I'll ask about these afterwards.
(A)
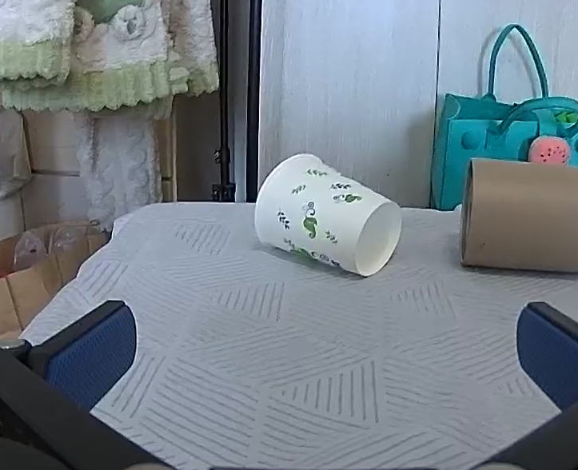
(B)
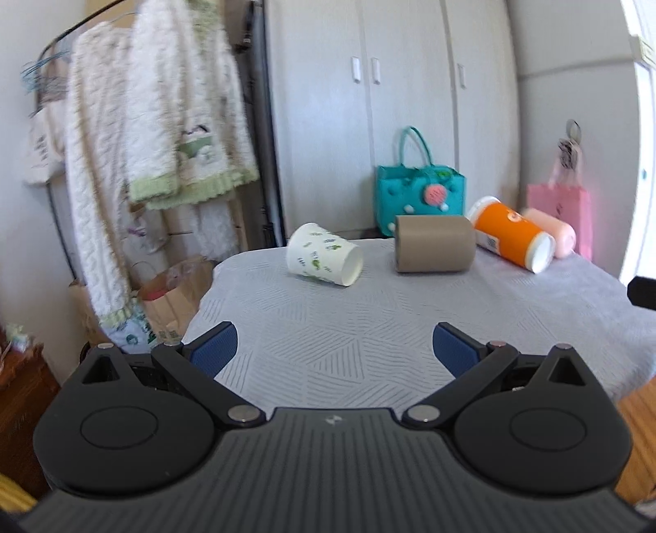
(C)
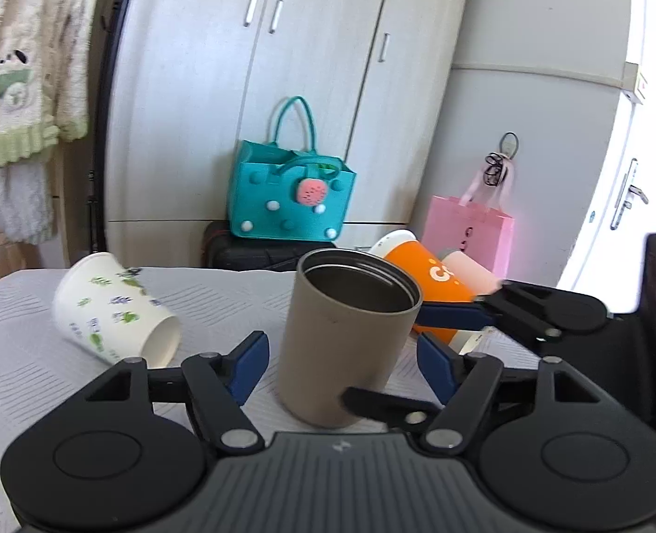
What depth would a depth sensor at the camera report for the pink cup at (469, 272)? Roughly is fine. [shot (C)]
15 inches
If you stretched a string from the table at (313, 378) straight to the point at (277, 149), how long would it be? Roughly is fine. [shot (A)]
34 inches
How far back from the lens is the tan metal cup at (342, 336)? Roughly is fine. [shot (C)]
7 inches
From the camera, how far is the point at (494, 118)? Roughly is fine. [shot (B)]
41 inches
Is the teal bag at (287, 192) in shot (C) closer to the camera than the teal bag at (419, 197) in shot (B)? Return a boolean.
true
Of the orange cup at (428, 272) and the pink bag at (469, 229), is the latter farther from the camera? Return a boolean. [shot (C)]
true
